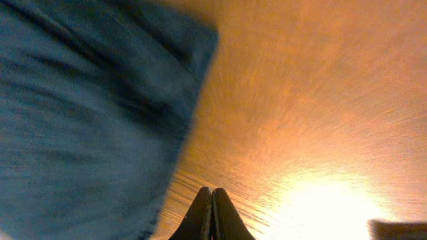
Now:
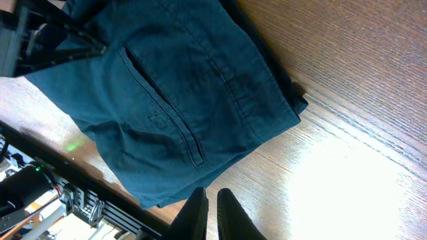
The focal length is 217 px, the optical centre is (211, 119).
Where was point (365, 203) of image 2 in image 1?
out of view
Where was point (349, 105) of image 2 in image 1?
[245, 200]
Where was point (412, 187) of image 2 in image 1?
out of view
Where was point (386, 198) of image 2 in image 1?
out of view
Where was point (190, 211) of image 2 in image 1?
on the gripper
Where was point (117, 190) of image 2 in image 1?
out of view
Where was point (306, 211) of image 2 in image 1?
out of view
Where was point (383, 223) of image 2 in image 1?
out of view
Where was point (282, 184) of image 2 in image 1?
out of view
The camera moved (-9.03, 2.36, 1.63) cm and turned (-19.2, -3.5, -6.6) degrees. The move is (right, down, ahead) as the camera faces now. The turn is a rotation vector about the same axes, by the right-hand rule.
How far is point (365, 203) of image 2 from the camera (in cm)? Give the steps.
Same point in image 1: out of view, so can't triangulate
Depth ≈ 24.4 cm
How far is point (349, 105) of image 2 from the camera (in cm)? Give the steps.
Same point in image 1: (245, 200)
Lens distortion: small
Corrected for the turn = (245, 200) rotated by (19.2, 3.5, 6.6) degrees = (251, 128)
Shift in x = 251 − 349 = -98 px
Pixels from centre = 251 − 211 = 40 px
Depth = (focal length × move right − pixels from centre × move ahead) ÷ shift = (217 × (-9.03) − 40 × 1.63) ÷ (-98) = (-1959.51 − 65.2) ÷ (-98) = -2024.71 ÷ (-98) = 20.7 cm
